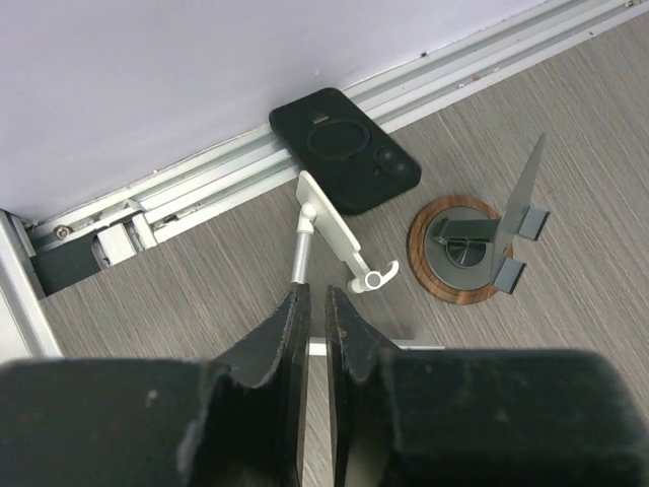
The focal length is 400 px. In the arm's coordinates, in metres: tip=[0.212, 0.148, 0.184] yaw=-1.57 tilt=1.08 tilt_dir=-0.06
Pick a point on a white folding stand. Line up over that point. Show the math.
White folding stand: pixel (318, 213)
Going straight down, the gripper lands at: (290, 311)
Gap right in the picture ≈ 0.016 m
Gap up in the picture ≈ 0.066 m
Picture right, in the arm's axes = (cos(yaw), sin(yaw)) = (cos(-1.57), sin(-1.57)) = (0.001, -1.000)
Picture up, in the arm's axes = (-sin(yaw), cos(yaw)) = (1.000, 0.001)
Move = gap right × picture right + gap up × picture up = 0.016 × (0.001, -1.000) + 0.066 × (1.000, 0.001) = (0.066, -0.016) m
New position = tip + move = (0.212, 0.148) + (0.066, -0.016) = (0.278, 0.132) m
Distance to move = √(0.066² + (-0.016)²) = 0.068 m
Lined up to begin with (within 0.02 m)? 0.068 ≥ 0.02, so no
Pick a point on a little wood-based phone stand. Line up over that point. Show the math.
Little wood-based phone stand: pixel (460, 256)
Going straight down, the gripper lands at: (290, 311)
Gap right in the picture ≈ 0.138 m
Gap up in the picture ≈ 0.045 m
Picture right, in the arm's axes = (cos(yaw), sin(yaw)) = (cos(-1.57), sin(-1.57)) = (0.001, -1.000)
Picture up, in the arm's axes = (-sin(yaw), cos(yaw)) = (1.000, 0.001)
Move = gap right × picture right + gap up × picture up = 0.138 × (0.001, -1.000) + 0.045 × (1.000, 0.001) = (0.045, -0.138) m
New position = tip + move = (0.212, 0.148) + (0.045, -0.138) = (0.257, 0.010) m
Distance to move = √(0.045² + (-0.138)²) = 0.145 m
Lined up to begin with (within 0.02 m)? 0.145 ≥ 0.02, so no
